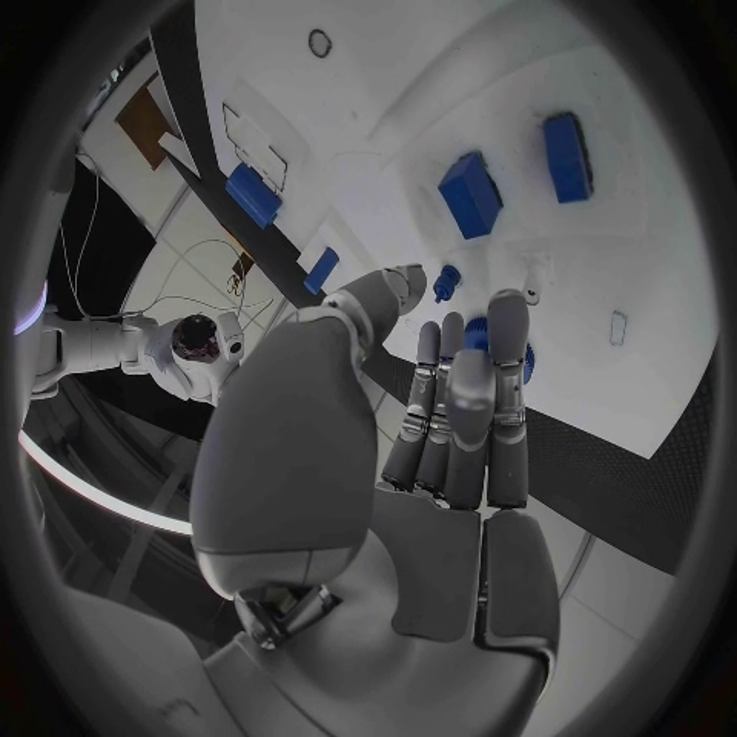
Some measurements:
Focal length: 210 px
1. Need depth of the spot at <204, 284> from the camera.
It's about 109 centimeters away.
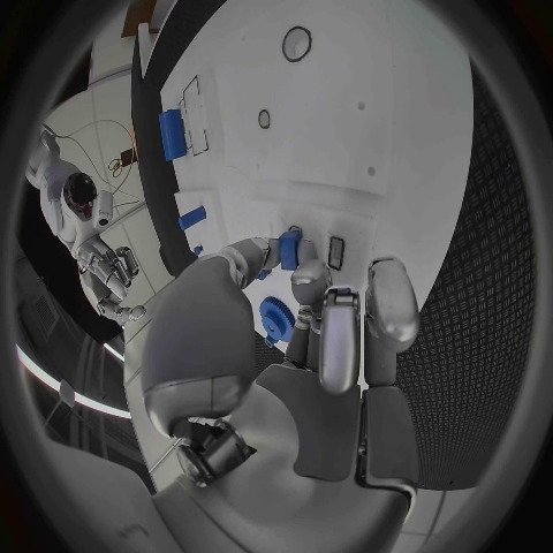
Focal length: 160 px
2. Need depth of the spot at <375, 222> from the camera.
It's about 9 centimeters away.
